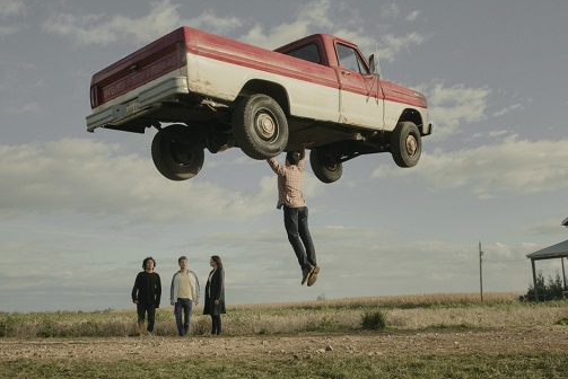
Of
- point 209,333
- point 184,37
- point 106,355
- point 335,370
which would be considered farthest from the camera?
point 209,333

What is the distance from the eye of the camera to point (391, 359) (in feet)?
28.1

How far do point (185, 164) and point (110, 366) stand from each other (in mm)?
2826

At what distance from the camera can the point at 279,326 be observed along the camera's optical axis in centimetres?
1670

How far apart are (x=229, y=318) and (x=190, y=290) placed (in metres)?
5.82

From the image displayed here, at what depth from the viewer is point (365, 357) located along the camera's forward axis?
873 centimetres

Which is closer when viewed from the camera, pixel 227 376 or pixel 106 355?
pixel 227 376

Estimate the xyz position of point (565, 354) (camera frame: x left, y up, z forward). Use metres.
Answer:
(-3.89, -2.29, 8.70)

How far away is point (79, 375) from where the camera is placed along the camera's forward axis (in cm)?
775

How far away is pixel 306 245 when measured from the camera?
7560mm

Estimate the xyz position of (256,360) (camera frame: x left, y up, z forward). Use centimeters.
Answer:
(38, -237, 873)

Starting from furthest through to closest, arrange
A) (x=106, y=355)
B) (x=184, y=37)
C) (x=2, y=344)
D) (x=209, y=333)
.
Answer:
(x=209, y=333), (x=2, y=344), (x=106, y=355), (x=184, y=37)

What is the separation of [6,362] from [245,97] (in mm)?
5365

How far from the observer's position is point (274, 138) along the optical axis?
6.98 metres

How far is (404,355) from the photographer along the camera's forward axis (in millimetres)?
9002

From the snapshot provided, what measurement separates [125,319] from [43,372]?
13.1 metres

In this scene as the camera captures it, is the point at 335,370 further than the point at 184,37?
Yes

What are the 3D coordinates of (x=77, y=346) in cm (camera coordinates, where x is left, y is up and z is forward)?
(375, -286, 1148)

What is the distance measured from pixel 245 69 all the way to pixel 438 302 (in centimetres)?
3400

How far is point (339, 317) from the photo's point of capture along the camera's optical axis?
18.6m

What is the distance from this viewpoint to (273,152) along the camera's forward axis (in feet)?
22.5

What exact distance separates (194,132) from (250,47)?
1.72m

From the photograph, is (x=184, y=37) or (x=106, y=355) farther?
(x=106, y=355)
